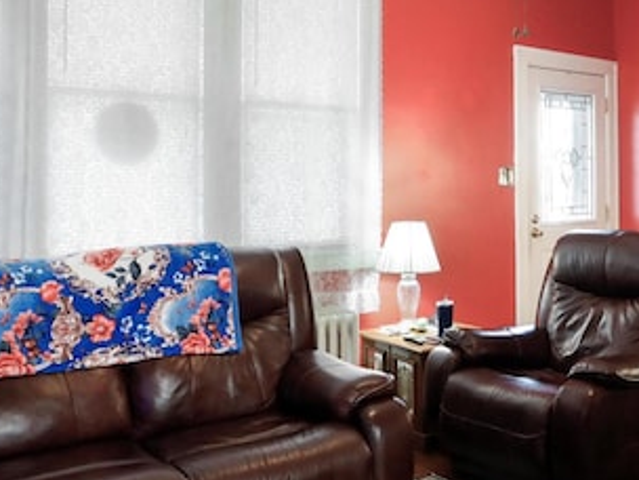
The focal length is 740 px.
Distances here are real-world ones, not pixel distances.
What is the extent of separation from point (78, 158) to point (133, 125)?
268mm

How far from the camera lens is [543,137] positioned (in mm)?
4710

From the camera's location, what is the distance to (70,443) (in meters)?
2.61

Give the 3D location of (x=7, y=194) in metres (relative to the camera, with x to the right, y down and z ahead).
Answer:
(-1.19, -0.19, 3.13)

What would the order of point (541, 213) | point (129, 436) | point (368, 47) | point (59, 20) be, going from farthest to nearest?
point (541, 213)
point (368, 47)
point (59, 20)
point (129, 436)

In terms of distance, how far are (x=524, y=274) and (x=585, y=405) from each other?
212cm

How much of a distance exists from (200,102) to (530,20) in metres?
2.31

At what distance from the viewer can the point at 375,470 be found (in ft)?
8.26

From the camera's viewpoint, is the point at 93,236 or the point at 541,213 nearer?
the point at 93,236

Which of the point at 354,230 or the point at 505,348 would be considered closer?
the point at 505,348

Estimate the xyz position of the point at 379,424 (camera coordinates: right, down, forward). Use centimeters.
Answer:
(21, 62, 254)

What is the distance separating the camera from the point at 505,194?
4541mm

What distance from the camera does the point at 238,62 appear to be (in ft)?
11.7

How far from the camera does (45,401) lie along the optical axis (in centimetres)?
261

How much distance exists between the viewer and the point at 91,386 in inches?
106

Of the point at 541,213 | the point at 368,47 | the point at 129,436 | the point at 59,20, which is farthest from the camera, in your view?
the point at 541,213

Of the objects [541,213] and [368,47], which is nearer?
[368,47]

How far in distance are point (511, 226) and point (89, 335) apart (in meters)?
2.73

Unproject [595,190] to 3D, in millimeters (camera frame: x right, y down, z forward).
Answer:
(1937, -344, 4975)

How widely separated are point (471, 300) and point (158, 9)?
2.37m

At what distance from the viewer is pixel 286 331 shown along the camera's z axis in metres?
3.08

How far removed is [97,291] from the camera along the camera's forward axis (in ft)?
9.20

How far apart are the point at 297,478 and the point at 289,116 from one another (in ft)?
6.23
